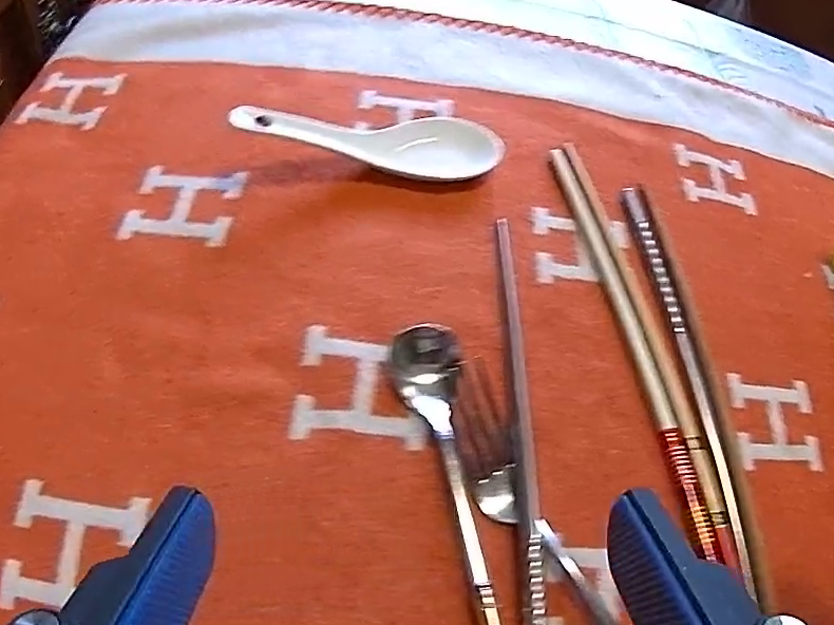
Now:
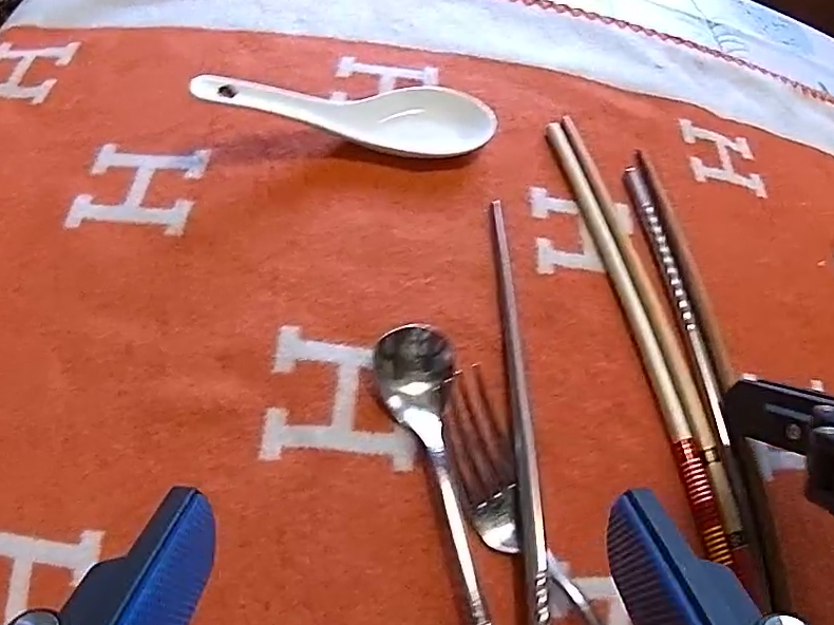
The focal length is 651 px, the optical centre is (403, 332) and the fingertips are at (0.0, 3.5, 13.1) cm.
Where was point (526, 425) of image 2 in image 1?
[524, 414]
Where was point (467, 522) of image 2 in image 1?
[470, 495]
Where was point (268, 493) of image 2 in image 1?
[296, 467]
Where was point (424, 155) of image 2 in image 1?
[438, 179]
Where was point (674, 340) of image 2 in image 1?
[663, 342]
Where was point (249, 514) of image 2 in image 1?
[278, 485]
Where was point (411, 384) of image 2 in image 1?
[422, 375]
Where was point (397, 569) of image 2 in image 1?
[408, 534]
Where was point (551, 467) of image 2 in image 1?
[546, 450]
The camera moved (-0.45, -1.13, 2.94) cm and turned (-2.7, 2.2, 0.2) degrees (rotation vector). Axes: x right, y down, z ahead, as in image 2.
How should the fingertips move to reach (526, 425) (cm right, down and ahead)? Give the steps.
In image 1: (524, 414)
Lens distortion: small
Without the rotation = (524, 414) rotated by (2.7, -2.2, -0.2) degrees = (498, 382)
Parallax in y = 382 - 425 = -43 px
Pixels from centre = 382 - 332 = 50 px
Depth = (focal length * move down - pixels from centre * move ahead) / parallax = (651 * (-1.13) - 50 * 2.94) / (-43) = (-735.63 - 147) / (-43) = -882.63 / (-43) = 20.5 cm
Right of the camera = (x - centre x) * depth / focal length = (526 - 403) * 20.5 / 651 = 3.9 cm
Down from the camera = (y - centre y) * depth / focal length = (425 - 332) * 20.5 / 651 = 2.9 cm
Offset = (right, down, depth) - fingertips = (3.9, 2.9, 20.5) - (0.0, 3.5, 13.1) = (3.9, -0.6, 7.4) cm
Is that point where the fingertips would close? no
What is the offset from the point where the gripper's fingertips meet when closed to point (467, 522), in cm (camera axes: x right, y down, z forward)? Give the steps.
In image 1: (470, 495)
Lens distortion: small
Without the rotation = (470, 495) rotated by (2.7, -2.2, -0.2) degrees = (445, 462)
Parallax in y = 462 - 522 = -60 px
Pixels from centre = 462 - 332 = 130 px
Depth = (focal length * move down - pixels from centre * move ahead) / parallax = (651 * (-1.13) - 130 * 2.94) / (-60) = (-735.63 - 382.2) / (-60) = -1117.83 / (-60) = 18.6 cm
Right of the camera: about 1.9 cm
Down from the camera: about 5.6 cm
Offset = (right, down, depth) - fingertips = (1.9, 5.6, 18.6) - (0.0, 3.5, 13.1) = (1.9, 2.1, 5.5) cm
Is that point where the fingertips would close? no
